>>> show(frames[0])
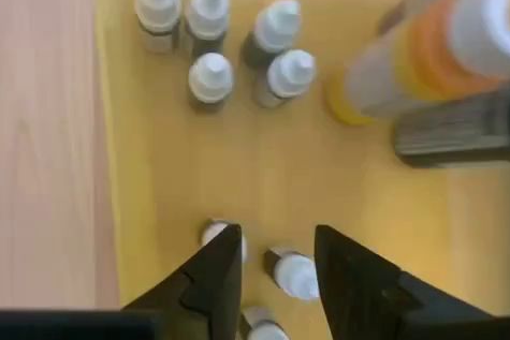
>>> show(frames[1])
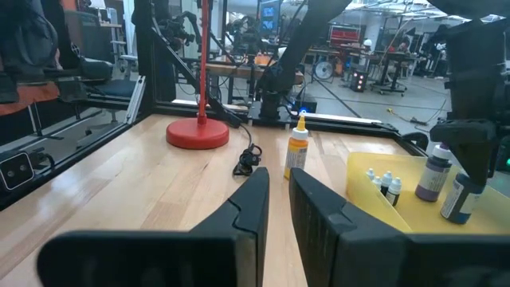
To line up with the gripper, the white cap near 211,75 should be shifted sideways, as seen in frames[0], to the right.
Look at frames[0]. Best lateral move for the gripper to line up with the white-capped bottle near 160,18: left.
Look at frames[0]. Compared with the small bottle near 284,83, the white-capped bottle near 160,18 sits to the left in the photo.
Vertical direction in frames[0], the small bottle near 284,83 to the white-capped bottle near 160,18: up.
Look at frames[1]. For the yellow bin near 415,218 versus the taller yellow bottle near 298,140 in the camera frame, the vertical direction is down.
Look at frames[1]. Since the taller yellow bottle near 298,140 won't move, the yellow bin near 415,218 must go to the left in the image to meet it.
